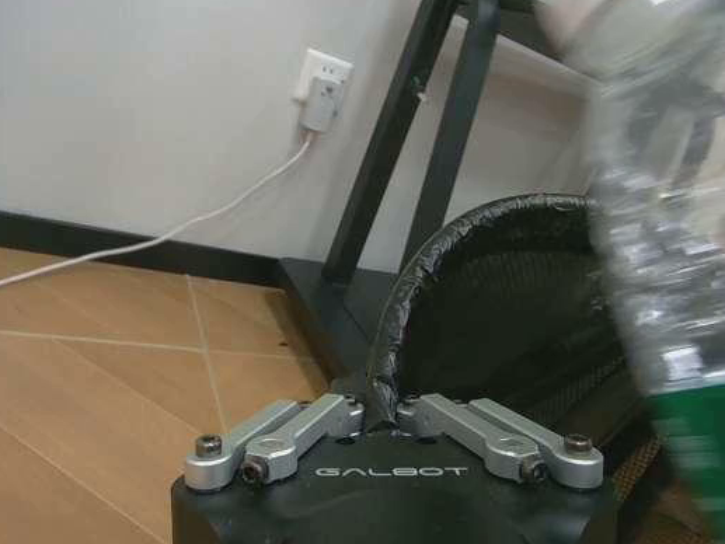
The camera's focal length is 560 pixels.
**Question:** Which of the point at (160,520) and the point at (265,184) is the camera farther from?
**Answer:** point at (265,184)

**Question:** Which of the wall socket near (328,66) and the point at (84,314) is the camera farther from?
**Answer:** wall socket near (328,66)

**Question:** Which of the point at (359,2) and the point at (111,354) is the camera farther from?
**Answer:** point at (359,2)

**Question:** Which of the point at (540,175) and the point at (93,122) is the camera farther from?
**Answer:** point at (540,175)

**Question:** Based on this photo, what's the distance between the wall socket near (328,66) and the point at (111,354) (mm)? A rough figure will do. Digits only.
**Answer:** 561

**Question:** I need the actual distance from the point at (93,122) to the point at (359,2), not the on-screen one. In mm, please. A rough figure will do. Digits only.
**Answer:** 462

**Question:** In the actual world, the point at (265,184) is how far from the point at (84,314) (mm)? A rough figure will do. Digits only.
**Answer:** 369

